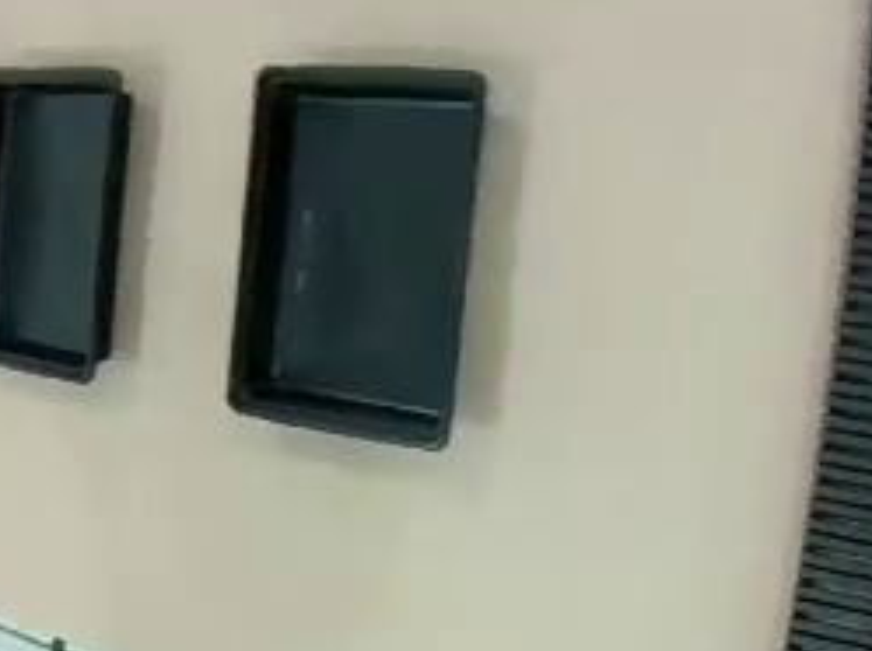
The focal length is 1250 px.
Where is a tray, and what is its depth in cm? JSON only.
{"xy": [365, 253], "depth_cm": 66.5}
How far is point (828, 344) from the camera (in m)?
0.556
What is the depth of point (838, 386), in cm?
53.7
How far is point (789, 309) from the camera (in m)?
0.563
